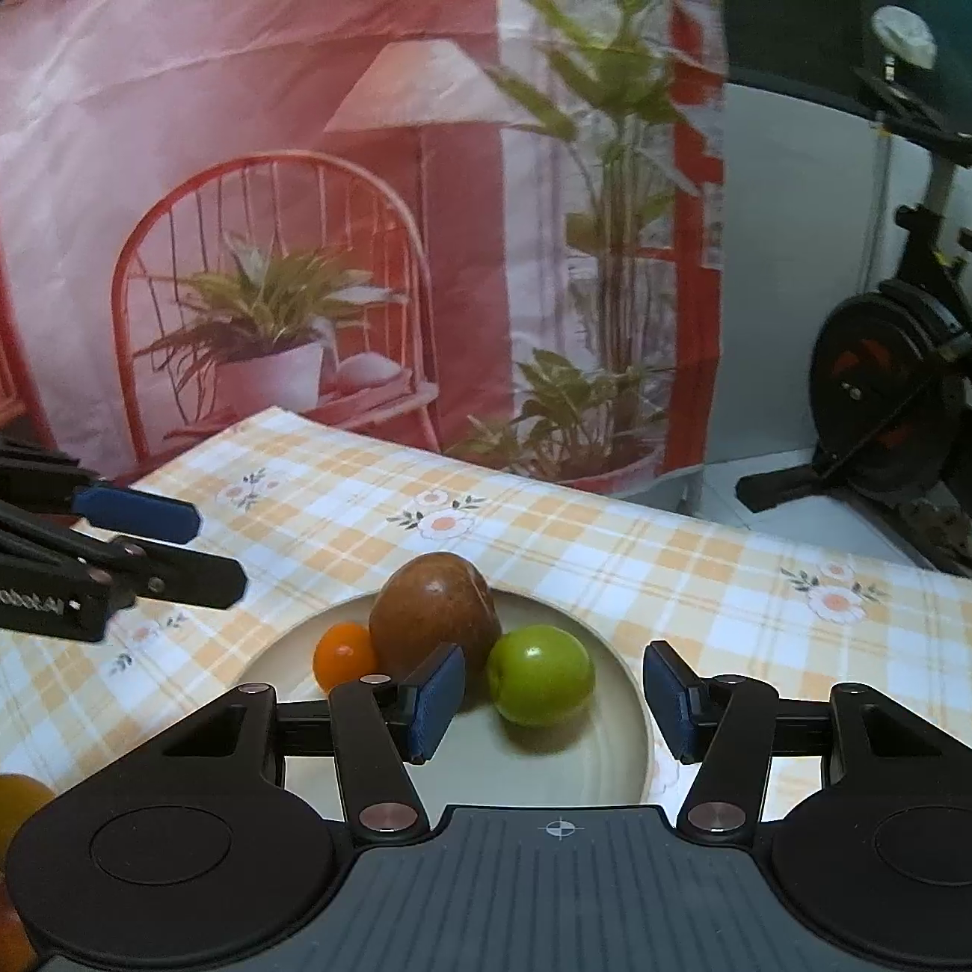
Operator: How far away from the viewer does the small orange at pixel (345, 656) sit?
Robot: ~24.3 centimeters
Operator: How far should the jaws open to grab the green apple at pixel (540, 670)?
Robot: ~4.5 centimeters
